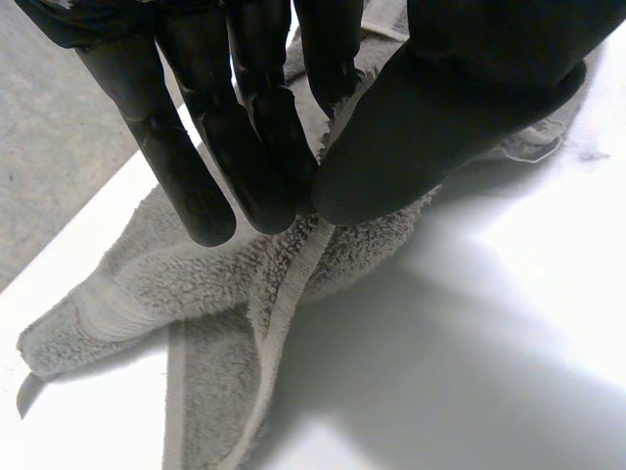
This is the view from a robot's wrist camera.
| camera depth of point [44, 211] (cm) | 60.7 |
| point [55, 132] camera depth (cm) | 59.6 |
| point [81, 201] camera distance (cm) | 63.5 |
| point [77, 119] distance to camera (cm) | 61.2 |
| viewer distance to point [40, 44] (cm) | 56.5 |
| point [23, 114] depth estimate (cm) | 56.8 |
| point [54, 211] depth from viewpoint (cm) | 61.5 |
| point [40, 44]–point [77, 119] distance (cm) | 11.1 |
